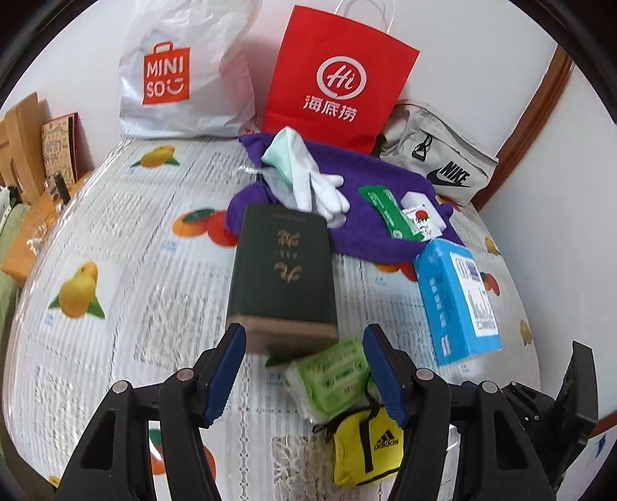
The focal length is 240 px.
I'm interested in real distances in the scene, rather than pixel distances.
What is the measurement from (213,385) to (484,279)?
48.4 centimetres

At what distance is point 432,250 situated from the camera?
273 millimetres

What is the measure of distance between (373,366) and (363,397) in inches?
3.98

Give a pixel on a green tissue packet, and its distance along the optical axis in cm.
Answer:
[332, 380], 17.3 cm

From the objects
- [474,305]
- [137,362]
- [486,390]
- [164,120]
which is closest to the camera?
[486,390]

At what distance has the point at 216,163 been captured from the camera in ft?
1.03

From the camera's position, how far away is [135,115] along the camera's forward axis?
0.26 metres

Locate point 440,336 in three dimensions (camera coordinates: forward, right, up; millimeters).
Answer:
(239, 160, -81)

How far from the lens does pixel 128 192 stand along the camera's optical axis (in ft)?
0.79

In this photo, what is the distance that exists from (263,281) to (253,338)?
0.04 metres

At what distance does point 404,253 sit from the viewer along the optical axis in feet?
0.93

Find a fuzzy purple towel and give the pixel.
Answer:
[370, 227]

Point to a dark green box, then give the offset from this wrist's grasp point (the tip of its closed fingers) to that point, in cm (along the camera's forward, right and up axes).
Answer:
[284,278], offset (3.9, -1.5, 2.7)

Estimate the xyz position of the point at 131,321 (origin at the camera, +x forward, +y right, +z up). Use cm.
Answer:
(16.6, -15.4, -4.8)

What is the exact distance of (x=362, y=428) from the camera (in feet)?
0.52

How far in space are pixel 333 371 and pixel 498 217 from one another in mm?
787

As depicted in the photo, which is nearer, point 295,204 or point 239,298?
point 239,298

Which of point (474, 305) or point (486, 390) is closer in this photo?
point (486, 390)

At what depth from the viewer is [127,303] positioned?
173mm

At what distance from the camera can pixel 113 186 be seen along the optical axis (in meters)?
0.24
